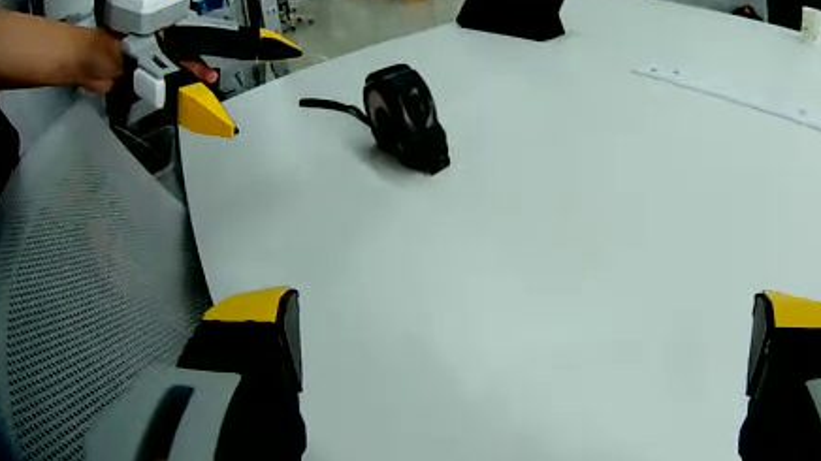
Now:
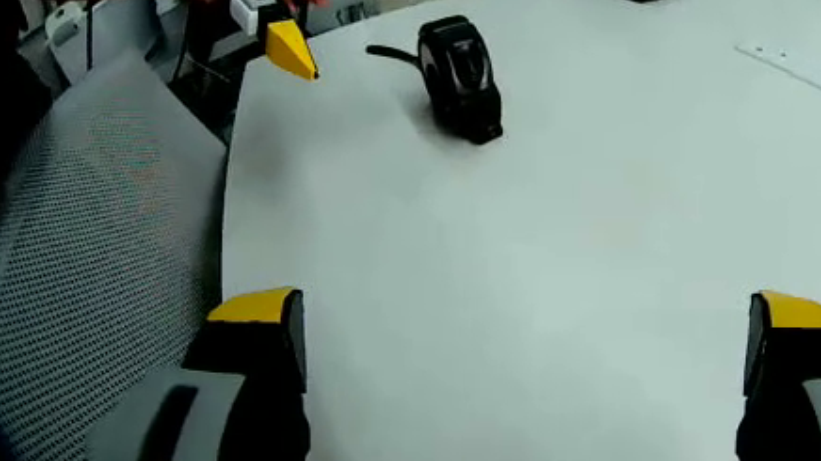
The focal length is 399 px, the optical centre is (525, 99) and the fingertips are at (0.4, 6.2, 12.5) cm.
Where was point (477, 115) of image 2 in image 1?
[427, 149]
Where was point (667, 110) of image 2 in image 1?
[588, 128]
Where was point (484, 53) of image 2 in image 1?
[429, 95]
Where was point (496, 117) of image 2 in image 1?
[444, 150]
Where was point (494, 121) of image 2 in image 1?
[443, 153]
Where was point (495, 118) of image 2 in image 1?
[443, 150]
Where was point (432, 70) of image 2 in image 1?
[382, 113]
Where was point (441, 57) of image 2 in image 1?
[392, 101]
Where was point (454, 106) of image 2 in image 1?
[406, 142]
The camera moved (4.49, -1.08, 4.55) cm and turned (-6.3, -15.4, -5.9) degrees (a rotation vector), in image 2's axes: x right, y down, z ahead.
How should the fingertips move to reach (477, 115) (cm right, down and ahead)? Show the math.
Match in image 1: (427, 149)
Lens distortion: small
Without the rotation = (427, 149) rotated by (6.3, 15.4, 5.9) degrees = (534, 99)
Parallax in x = 534 - 477 = 57 px
Pixels from centre = 534 - 525 = 9 px
Depth = (focal length * move right - pixels from centre * move ahead) / parallax = (399 * 4.49 - 9 * 4.55) / 57 = (1791.51 - 40.95) / 57 = 1750.56 / 57 = 30.7 cm
Right of the camera = (x - centre x) * depth / focal length = (477 - 525) * 30.7 / 399 = -3.7 cm
Down from the camera = (y - centre y) * depth / focal length = (115 - 99) * 30.7 / 399 = 1.2 cm
Offset = (right, down, depth) - fingertips = (-3.7, 1.2, 30.7) - (0.4, 6.2, 12.5) = (-4.1, -5.0, 18.2) cm
If I closed now, would that point be between the fingertips? no
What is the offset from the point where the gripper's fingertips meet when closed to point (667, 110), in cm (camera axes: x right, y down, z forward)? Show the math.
Match in image 1: (588, 128)
Lens distortion: too large to triangulate
Depth ~ 32.6 cm
Right of the camera ~ 12.1 cm
Down from the camera ~ 0.9 cm
Offset = (right, down, depth) - fingertips = (12.1, 0.9, 32.6) - (0.4, 6.2, 12.5) = (11.7, -5.3, 20.1) cm
If I closed now, would that point be between the fingertips? no
